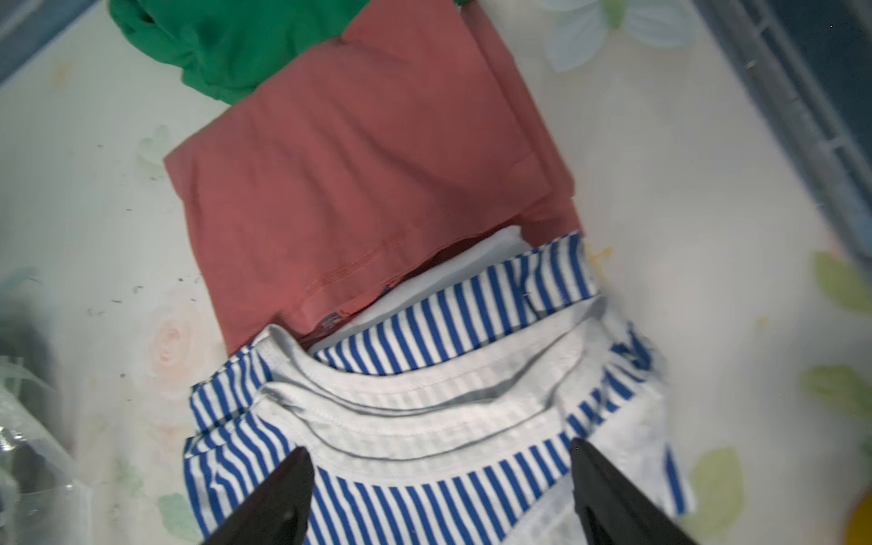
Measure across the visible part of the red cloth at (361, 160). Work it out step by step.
Actual size ~ 24.7 cm
Opposite edges: (189, 232), (527, 92)
Apparent size = sqrt((527 - 189)**2 + (232 - 92)**2) = 366 px
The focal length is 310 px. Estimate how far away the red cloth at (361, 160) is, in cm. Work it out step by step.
Depth = focal length * actual size / apparent size = 310 * 24.7 / 366 = 20.9 cm
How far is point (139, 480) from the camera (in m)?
0.252
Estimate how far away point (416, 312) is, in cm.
17.6
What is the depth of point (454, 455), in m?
0.172
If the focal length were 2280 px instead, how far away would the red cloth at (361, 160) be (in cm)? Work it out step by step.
Depth = focal length * actual size / apparent size = 2280 * 24.7 / 366 = 153.9 cm
